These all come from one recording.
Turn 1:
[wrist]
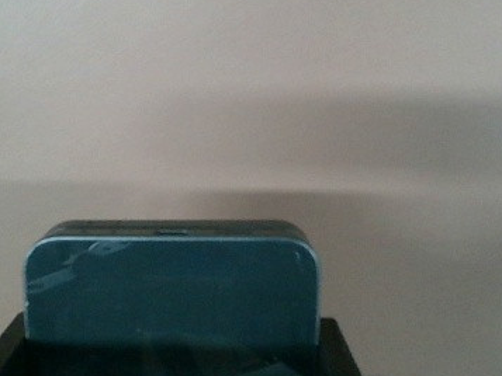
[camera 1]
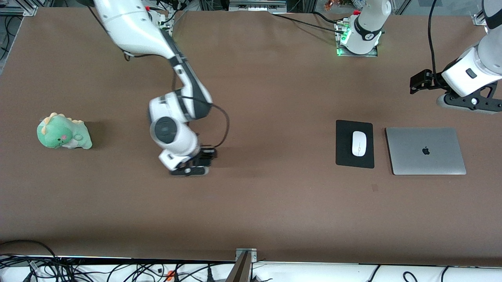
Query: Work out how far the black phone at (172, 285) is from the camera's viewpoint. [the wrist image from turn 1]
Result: Its depth is about 13.7 cm.
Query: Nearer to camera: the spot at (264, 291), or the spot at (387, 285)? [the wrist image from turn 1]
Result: Going with the spot at (264, 291).
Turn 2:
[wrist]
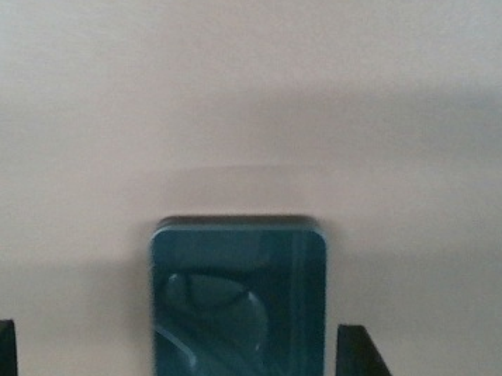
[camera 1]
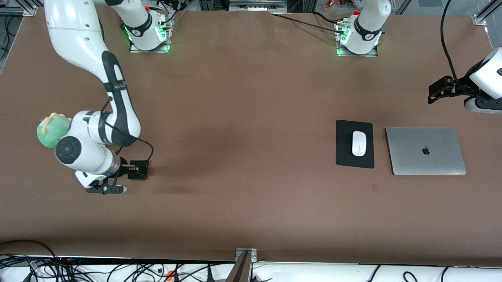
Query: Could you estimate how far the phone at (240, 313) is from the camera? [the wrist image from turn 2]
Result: Roughly 23.6 cm.
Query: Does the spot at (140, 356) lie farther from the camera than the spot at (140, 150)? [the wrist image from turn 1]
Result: No.
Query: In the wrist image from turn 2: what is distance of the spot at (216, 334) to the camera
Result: It's about 23.7 cm away.
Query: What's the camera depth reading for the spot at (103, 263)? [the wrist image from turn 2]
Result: Roughly 24.2 cm from the viewpoint.
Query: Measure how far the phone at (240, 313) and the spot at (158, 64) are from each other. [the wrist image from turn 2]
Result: Somewhere around 11.1 cm.
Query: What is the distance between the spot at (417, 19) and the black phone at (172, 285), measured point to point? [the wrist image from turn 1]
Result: It comes to 14.3 cm.
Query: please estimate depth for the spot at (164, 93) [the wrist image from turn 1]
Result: 22.0 cm, roughly.
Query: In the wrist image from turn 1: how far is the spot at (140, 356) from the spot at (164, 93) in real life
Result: The distance is about 11.5 cm.
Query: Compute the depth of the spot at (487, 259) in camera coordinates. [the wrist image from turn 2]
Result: It's 24.9 cm away.
